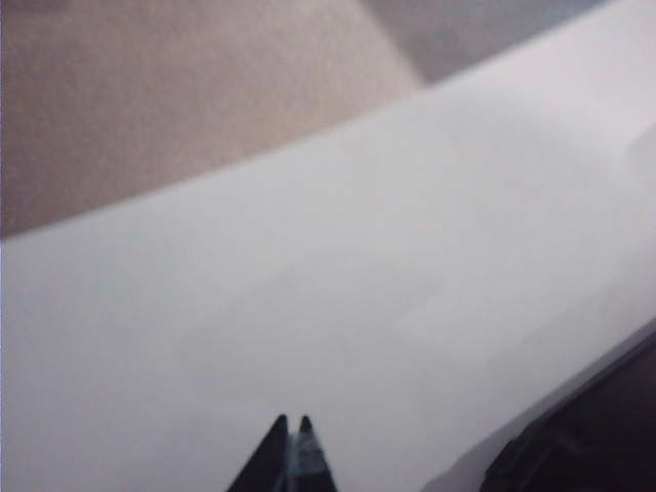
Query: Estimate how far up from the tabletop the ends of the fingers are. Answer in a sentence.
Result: I'd estimate 8.8cm.
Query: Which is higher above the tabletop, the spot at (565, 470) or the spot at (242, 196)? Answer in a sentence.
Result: It's the spot at (565, 470).
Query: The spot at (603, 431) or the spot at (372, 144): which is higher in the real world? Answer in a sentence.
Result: The spot at (603, 431) is higher.
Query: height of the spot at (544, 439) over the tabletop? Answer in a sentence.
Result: It's 2.7cm up.
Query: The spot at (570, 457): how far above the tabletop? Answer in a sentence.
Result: Its height is 3.1cm.
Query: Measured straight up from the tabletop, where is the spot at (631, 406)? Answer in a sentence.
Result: Its height is 2.5cm.
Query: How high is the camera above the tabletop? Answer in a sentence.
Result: The camera is at 19.0cm.
